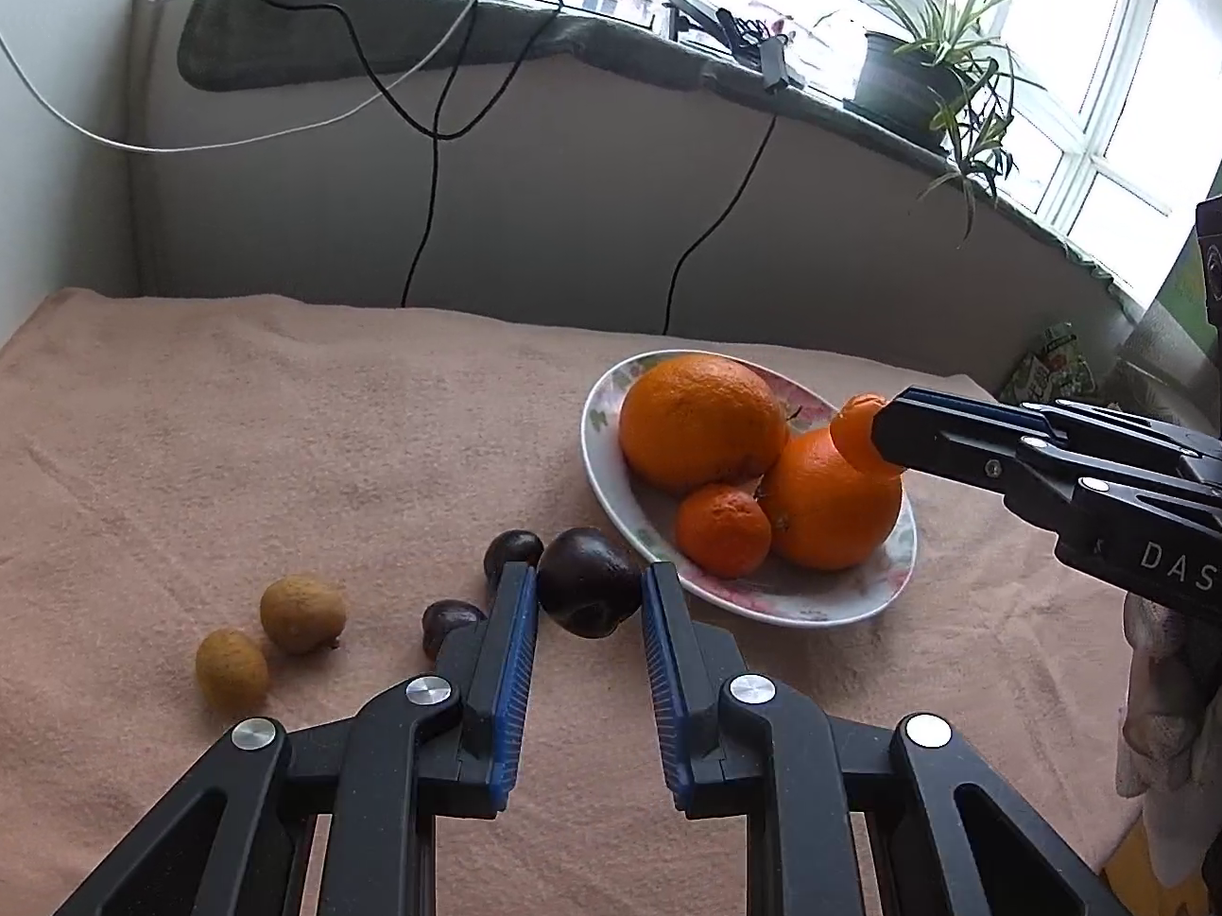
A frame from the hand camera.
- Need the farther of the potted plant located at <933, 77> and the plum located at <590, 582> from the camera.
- The potted plant.
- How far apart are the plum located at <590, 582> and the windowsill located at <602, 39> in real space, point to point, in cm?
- 41.6 cm.
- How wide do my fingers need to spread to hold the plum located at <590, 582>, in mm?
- 24 mm.
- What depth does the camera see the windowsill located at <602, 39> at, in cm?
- 37.2 cm.
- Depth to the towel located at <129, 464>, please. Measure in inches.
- 7.8 in.
